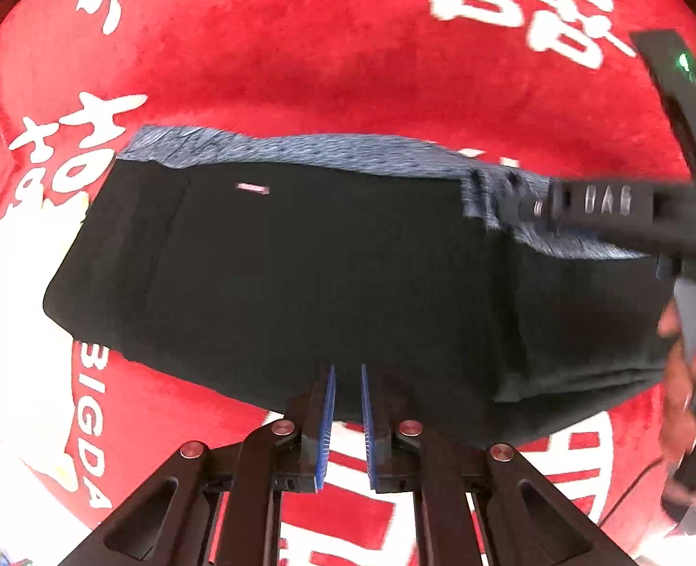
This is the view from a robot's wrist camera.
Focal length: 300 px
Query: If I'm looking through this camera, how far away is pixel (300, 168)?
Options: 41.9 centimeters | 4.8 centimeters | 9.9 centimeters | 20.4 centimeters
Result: 20.4 centimeters
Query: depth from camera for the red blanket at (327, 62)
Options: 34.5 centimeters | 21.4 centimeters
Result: 21.4 centimeters
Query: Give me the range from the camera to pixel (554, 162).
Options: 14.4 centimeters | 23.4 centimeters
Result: 23.4 centimeters
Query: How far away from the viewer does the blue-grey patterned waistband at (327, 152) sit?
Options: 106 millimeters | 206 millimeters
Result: 206 millimeters
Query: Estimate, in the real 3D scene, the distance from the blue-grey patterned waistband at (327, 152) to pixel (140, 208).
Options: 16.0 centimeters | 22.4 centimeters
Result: 16.0 centimeters
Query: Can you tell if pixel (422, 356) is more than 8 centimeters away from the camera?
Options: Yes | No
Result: Yes
